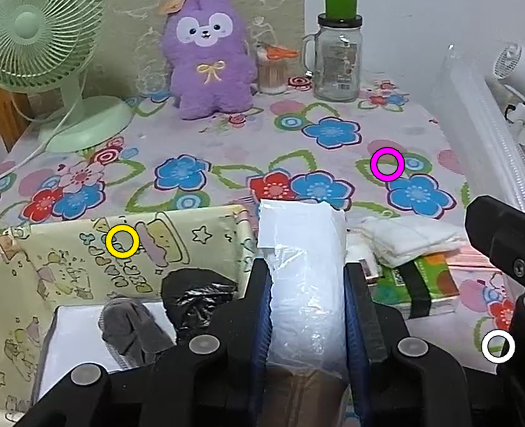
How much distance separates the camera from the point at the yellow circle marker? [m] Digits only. 0.270
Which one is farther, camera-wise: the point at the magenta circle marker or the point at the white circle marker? point at the magenta circle marker
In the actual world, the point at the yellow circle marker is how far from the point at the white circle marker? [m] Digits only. 0.301
